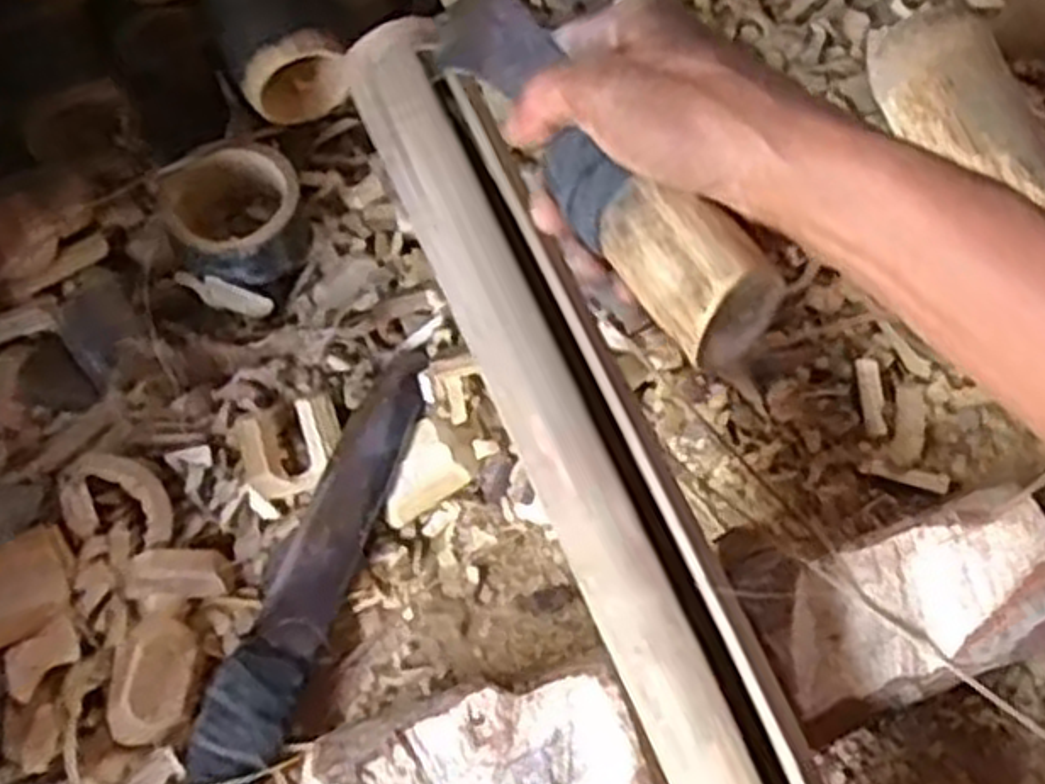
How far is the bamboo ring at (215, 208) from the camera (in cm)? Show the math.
Edges: (162, 216), (306, 217)
Physical span ≈ 7.7 cm
Span in pixels = √((306 − 162)² + (217 − 216)²) = 144 px
Focal length ≈ 1160 px
Depth = focal length × physical span / span in pixels = 1160 × 7.7 / 144 = 62.0 cm
